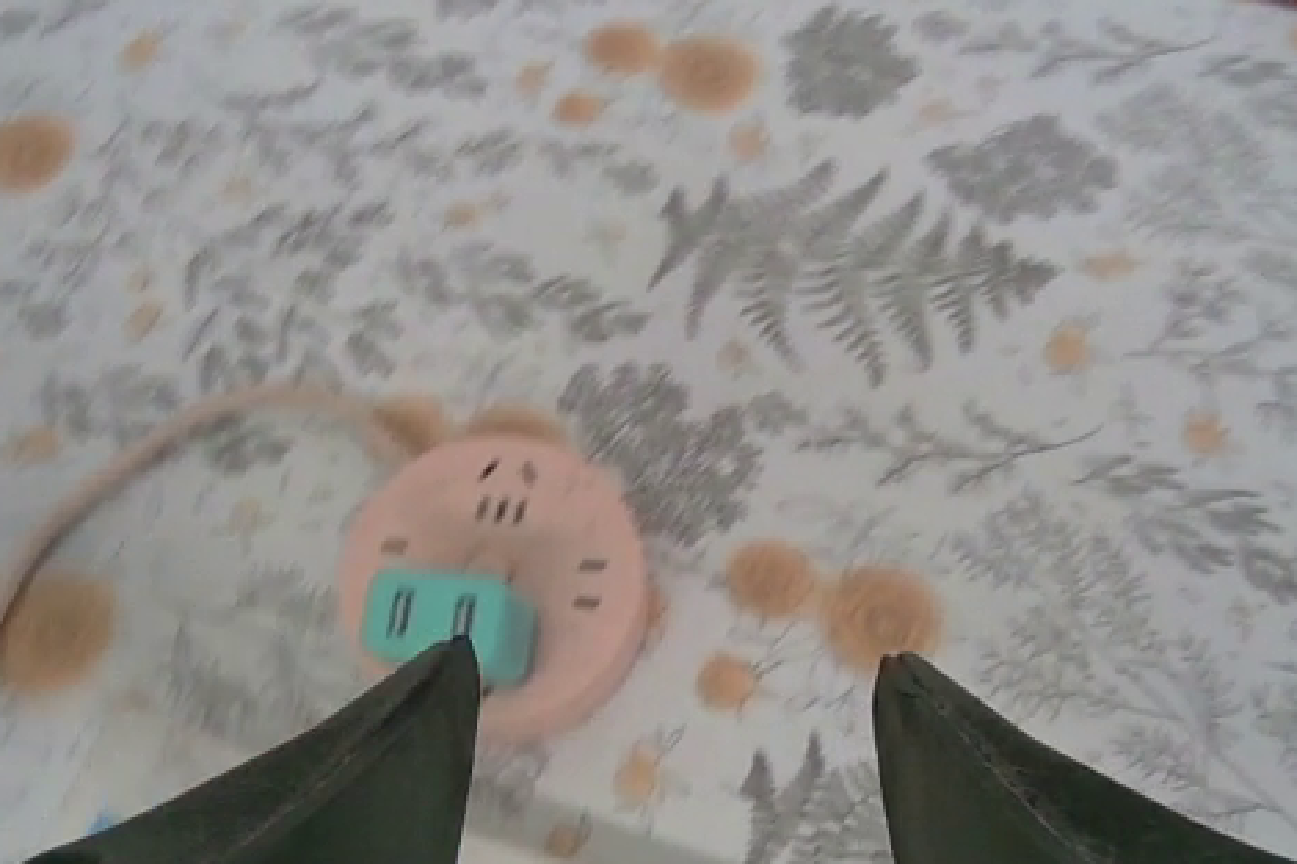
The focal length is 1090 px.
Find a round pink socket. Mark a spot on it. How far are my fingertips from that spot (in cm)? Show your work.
Where the fingertips would meet: at (674, 676), depth ≈ 14.9 cm
Round pink socket: at (506, 506), depth ≈ 36.2 cm
Forward = object depth - fingertip depth = 36.2 - 14.9 = 21.3 cm
Right of the fingertips ≈ -5.8 cm
Down from the fingertips ≈ -2.9 cm
Distance = √(forward² + right² + down²) = √(21.3² + (-5.8)² + (-2.9)²) = 22.3 cm
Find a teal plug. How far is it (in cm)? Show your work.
Position in the image: (420, 608)
Edges: (368, 604), (533, 641)
Apparent size = √((533 - 368)² + (641 - 604)²) = 169 px
True size ≈ 4.7 cm
Depth = focal length × true size / apparent size = 1090 × 4.7 / 169 = 30.3 cm
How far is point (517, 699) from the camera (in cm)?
33.8
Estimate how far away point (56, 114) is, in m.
0.469
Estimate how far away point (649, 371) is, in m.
0.413
